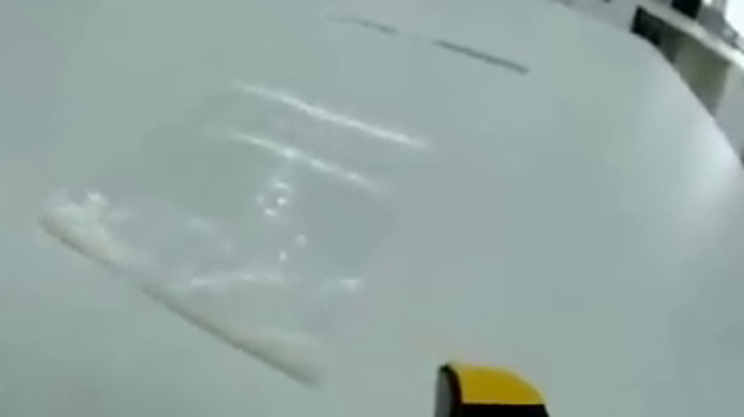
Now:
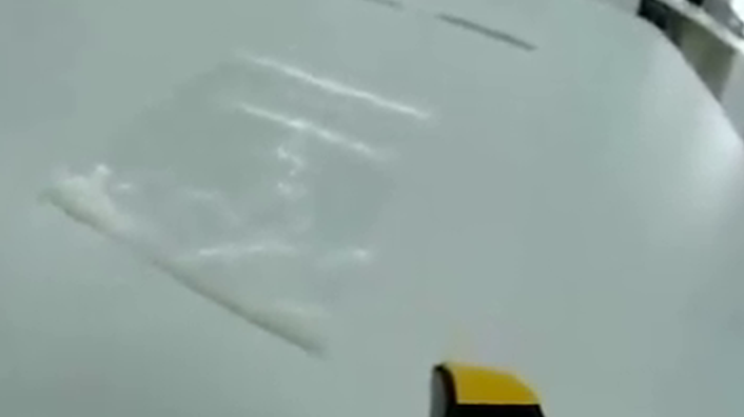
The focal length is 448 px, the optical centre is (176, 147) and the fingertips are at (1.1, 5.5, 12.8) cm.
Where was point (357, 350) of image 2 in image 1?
[350, 379]
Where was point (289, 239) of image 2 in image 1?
[281, 268]
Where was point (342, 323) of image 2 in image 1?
[334, 352]
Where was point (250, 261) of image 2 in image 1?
[241, 290]
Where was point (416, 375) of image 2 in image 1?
[414, 393]
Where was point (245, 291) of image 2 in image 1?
[237, 320]
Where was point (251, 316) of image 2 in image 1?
[243, 345]
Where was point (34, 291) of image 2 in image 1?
[29, 314]
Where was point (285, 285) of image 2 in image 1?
[277, 314]
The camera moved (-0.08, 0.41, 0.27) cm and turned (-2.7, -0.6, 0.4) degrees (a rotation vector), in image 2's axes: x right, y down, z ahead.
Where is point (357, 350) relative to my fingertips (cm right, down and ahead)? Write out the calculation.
Match in image 1: (350, 379)
Lens distortion: too large to triangulate
Depth by eye ≈ 16.0 cm
Right of the camera ≈ 7.5 cm
Down from the camera ≈ 8.4 cm
Offset = (right, down, depth) − fingertips = (7.5, 8.4, 16.0) − (1.1, 5.5, 12.8) = (6.4, 2.9, 3.2) cm
Is that point where the fingertips would close? no
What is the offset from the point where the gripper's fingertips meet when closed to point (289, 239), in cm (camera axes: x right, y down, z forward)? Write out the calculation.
Match in image 1: (281, 268)
Lens distortion: small
With the camera's turn undone = (281, 268) rotated by (2.7, 0.6, -0.4) degrees = (285, 245)
Shift in y = 245 − 239 = 6 px, too small to triangulate
Depth by eye ≈ 21.1 cm
Right of the camera ≈ 5.6 cm
Down from the camera ≈ 4.5 cm
Offset = (right, down, depth) − fingertips = (5.6, 4.5, 21.1) − (1.1, 5.5, 12.8) = (4.5, -1.0, 8.3) cm
Is that point where the fingertips would close? no
